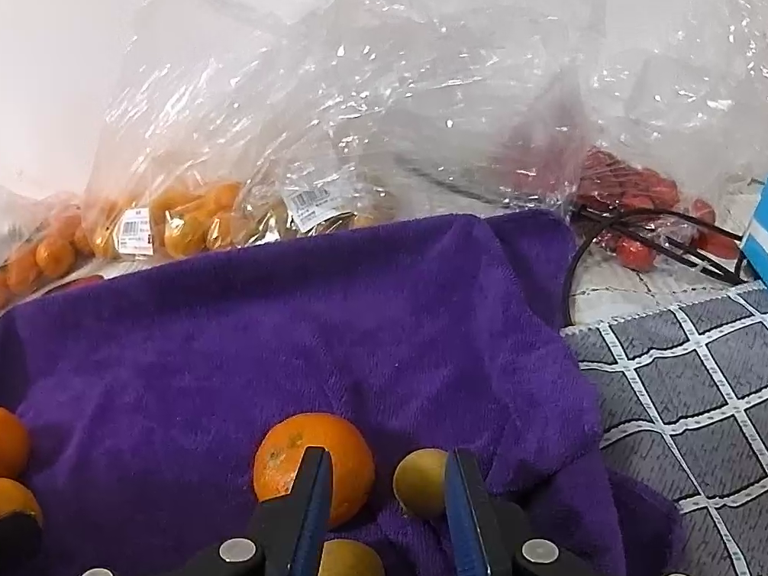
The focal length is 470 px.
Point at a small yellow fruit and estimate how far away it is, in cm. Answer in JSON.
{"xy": [418, 483], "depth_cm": 14.5}
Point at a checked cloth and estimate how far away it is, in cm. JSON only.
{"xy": [761, 509], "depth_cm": 12.8}
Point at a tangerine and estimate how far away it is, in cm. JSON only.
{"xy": [350, 460], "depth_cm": 14.7}
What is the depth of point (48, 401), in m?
0.227
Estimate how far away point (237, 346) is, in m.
0.239
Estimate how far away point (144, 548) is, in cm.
15.5
